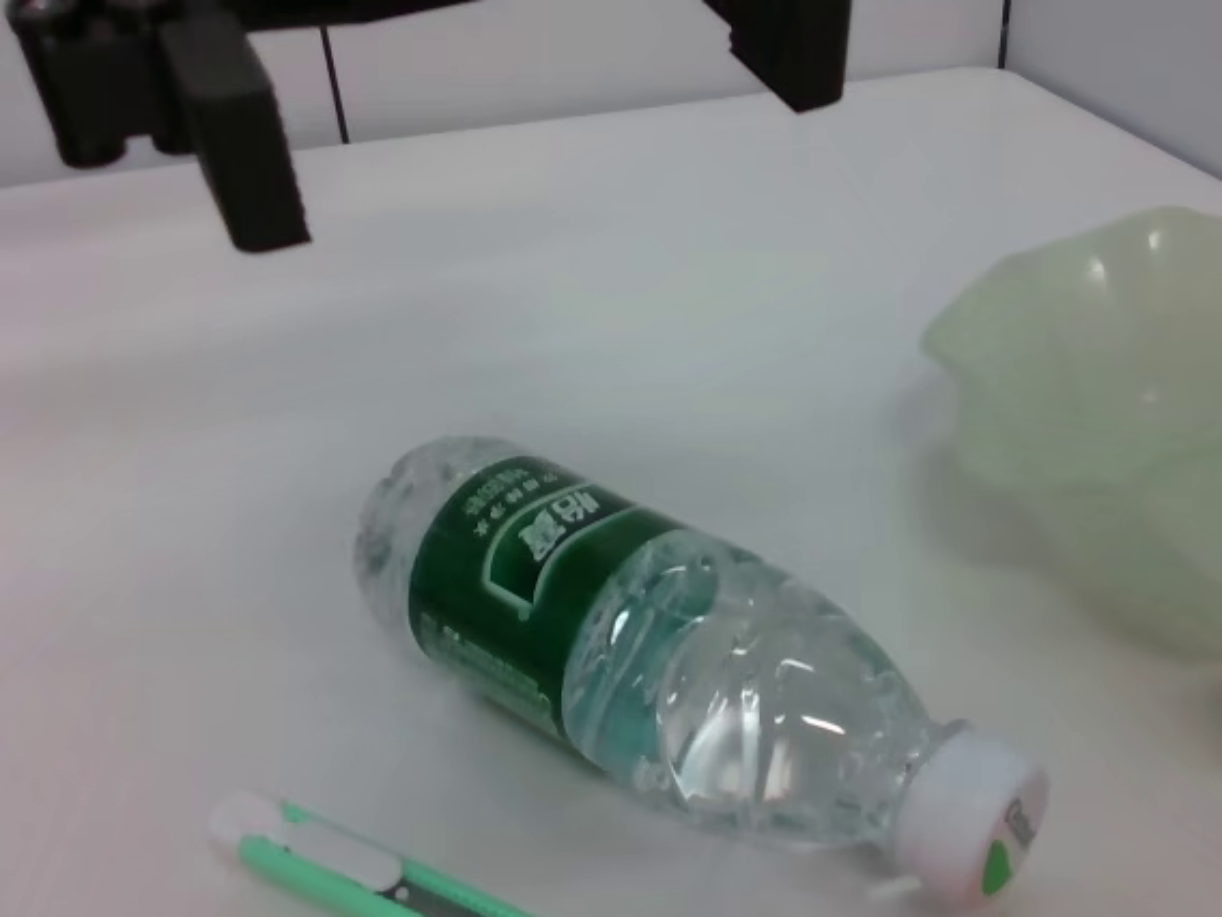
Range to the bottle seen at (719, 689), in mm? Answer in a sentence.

The image puts the bottle seen at (719, 689) at a depth of 276mm.

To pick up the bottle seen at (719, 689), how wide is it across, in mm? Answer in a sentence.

The bottle seen at (719, 689) is roughly 59mm across.

